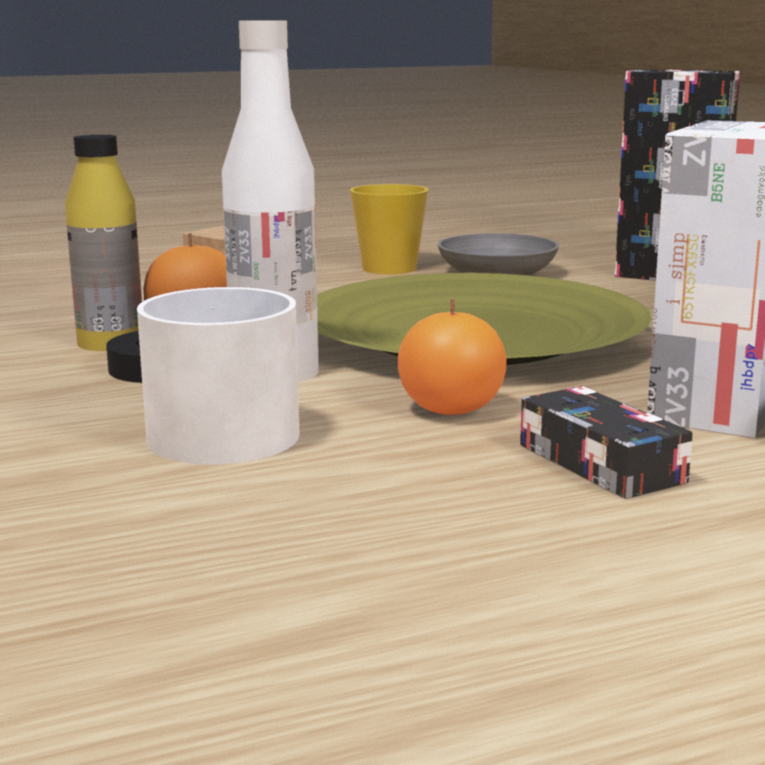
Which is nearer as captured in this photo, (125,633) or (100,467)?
(125,633)

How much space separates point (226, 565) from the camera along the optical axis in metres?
0.52

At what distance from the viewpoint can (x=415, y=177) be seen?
176.8cm

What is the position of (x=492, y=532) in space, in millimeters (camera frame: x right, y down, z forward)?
(52, 71, 551)

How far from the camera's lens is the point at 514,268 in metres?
1.05

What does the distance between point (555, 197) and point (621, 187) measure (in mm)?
505

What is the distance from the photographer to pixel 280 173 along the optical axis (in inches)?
28.88

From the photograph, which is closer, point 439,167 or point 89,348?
point 89,348

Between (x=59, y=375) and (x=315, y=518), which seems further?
(x=59, y=375)

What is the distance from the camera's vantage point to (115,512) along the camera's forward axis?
1.887 feet

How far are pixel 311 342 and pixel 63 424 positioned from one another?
0.17 meters

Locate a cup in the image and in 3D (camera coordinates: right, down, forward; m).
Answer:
[389, 226], at (0.006, -0.145, 1.081)

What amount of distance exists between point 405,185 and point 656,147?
0.24 meters

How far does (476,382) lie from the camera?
0.68 metres

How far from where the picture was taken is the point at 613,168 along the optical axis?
1.85 m

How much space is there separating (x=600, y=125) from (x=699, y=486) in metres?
2.10

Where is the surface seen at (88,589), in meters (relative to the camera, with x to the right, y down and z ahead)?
(-0.126, 0.089, 0.498)

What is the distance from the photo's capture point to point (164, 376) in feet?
2.07
